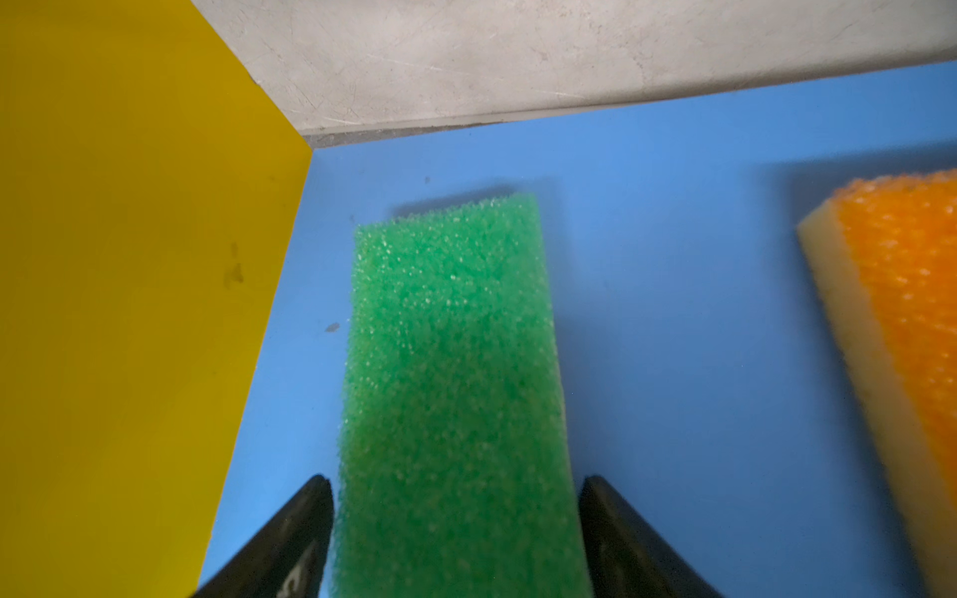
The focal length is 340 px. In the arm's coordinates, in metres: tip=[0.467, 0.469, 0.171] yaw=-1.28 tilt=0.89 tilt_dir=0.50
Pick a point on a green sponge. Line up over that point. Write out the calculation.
Green sponge: at (456, 522)
Where the gripper would land: (454, 491)
Offset right in the picture ≈ 0.002 m
Offset up in the picture ≈ -0.006 m
Picture right, in the arm's axes = (cos(yaw), sin(yaw)) = (cos(-1.28), sin(-1.28)) = (0.287, -0.958)
Picture up, in the arm's axes = (-sin(yaw), cos(yaw)) = (0.958, 0.287)
Move = offset right × picture right + offset up × picture up = 0.002 × (0.287, -0.958) + (-0.006) × (0.958, 0.287) = (-0.005, -0.004) m
Target = tip + move = (0.467, 0.469) + (-0.005, -0.004) = (0.462, 0.465) m
Length of the move = √((-0.005)² + (-0.004)²) = 0.006 m
Lined up to begin with (within 0.02 m)? 0.006 < 0.02, so yes
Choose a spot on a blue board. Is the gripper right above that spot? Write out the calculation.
Blue board: at (716, 420)
Where the gripper would land: (454, 491)
Offset right in the picture ≈ 0.075 m
Offset up in the picture ≈ 0.016 m
Picture right, in the arm's axes = (cos(yaw), sin(yaw)) = (cos(-1.28), sin(-1.28)) = (0.287, -0.958)
Picture up, in the arm's axes = (-sin(yaw), cos(yaw)) = (0.958, 0.287)
Move = offset right × picture right + offset up × picture up = 0.075 × (0.287, -0.958) + 0.016 × (0.958, 0.287) = (0.037, -0.067) m
Target = tip + move = (0.467, 0.469) + (0.037, -0.067) = (0.504, 0.402) m
Length of the move = √(0.037² + (-0.067)²) = 0.077 m
Lined up (within 0.02 m)? 0.077 ≥ 0.02, so no
